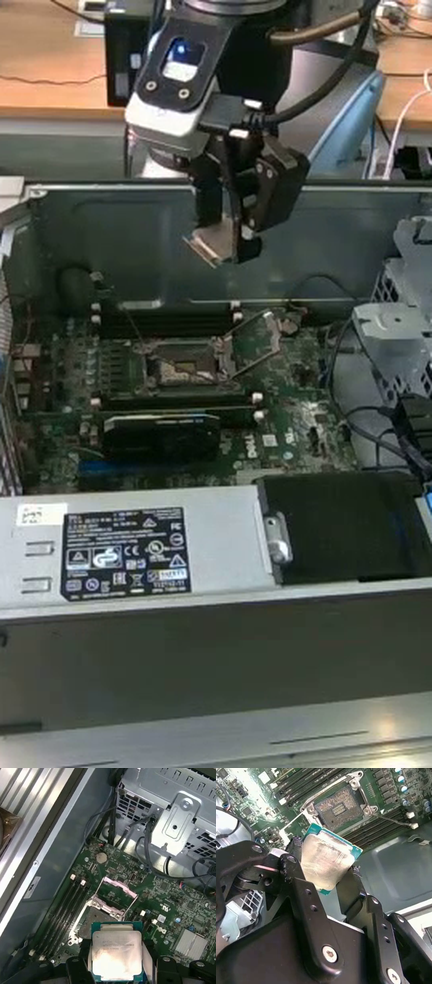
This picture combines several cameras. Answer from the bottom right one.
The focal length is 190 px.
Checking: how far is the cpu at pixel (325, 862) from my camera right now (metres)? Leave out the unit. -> 0.146
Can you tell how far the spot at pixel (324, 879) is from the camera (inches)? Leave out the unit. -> 6.1
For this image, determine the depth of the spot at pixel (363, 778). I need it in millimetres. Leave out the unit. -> 264
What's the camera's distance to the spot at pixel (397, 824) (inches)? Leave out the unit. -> 12.0
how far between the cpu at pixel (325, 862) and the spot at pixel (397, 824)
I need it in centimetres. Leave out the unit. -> 20.8
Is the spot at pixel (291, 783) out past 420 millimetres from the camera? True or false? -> false
